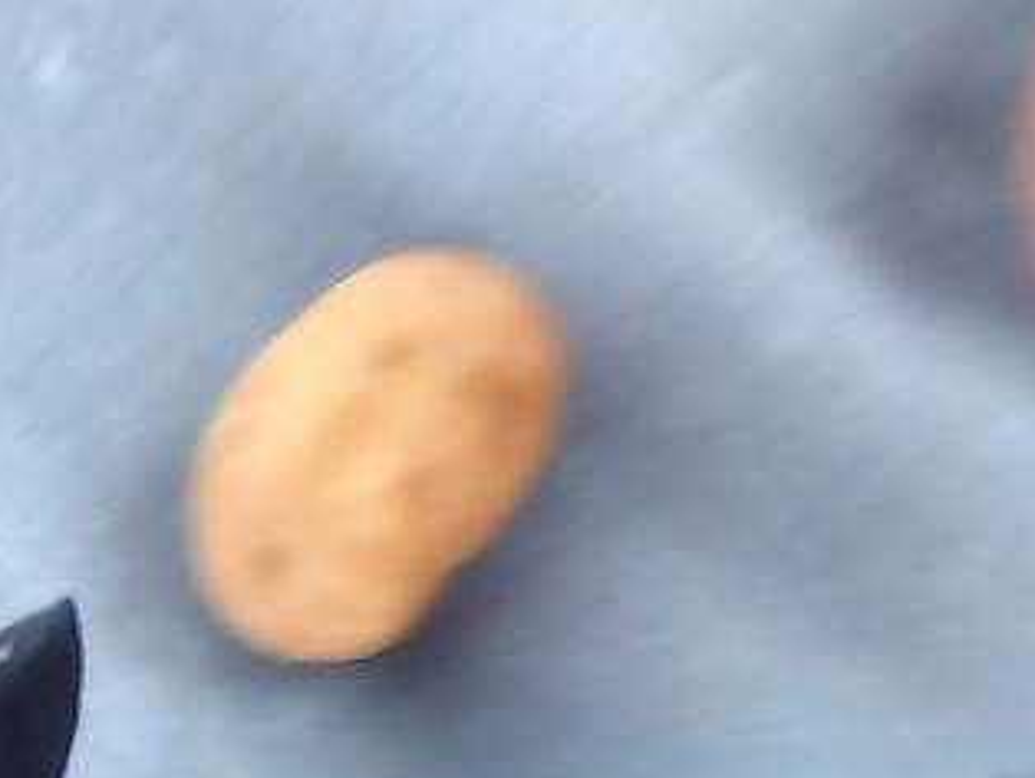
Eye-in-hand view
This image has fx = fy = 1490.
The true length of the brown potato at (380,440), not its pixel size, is 9.5 centimetres.
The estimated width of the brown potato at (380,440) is 6.2 centimetres.
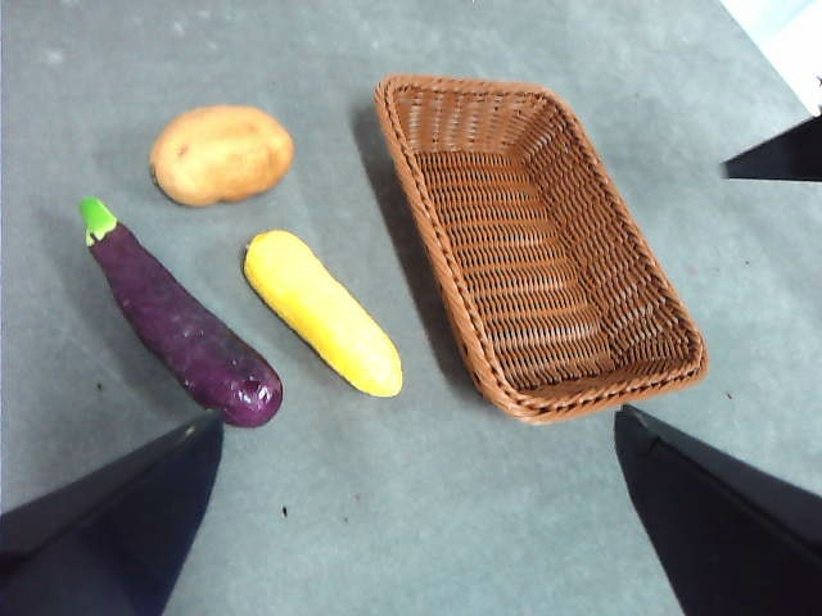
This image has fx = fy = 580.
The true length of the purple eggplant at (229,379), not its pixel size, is 15.0 centimetres.
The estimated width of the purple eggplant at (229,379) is 3.7 centimetres.
